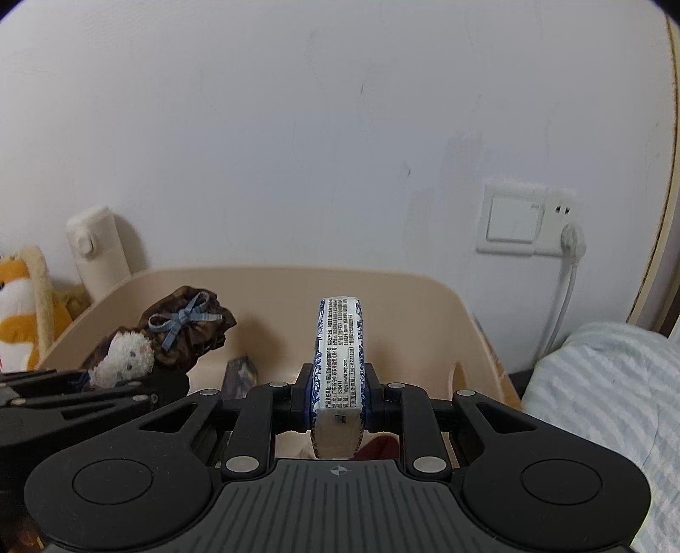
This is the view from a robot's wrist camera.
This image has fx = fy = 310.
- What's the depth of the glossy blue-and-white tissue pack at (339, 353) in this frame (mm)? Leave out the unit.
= 112
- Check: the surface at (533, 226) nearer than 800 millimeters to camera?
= yes
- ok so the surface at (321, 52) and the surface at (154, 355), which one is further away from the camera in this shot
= surface at (321, 52)
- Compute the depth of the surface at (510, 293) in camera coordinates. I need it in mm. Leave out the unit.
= 385
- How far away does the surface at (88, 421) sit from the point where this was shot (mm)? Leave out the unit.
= 76
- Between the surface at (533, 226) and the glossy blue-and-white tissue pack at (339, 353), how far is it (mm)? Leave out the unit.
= 340
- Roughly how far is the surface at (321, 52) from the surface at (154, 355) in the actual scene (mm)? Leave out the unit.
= 292
